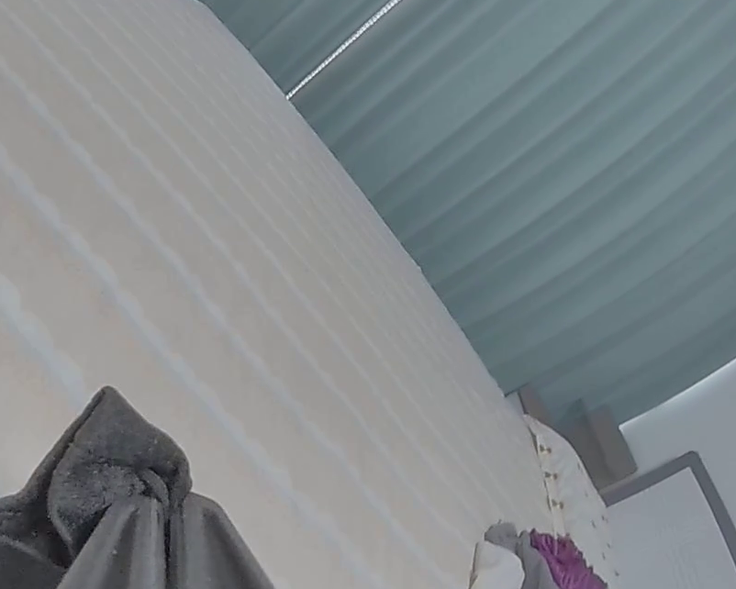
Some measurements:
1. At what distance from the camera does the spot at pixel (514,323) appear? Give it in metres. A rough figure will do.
Depth: 1.75 metres.
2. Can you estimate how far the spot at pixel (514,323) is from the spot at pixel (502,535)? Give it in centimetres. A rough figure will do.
Roughly 111 centimetres.
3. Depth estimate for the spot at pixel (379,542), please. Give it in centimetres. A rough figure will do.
43 centimetres, roughly.
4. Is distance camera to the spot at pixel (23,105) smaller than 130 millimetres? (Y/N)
N
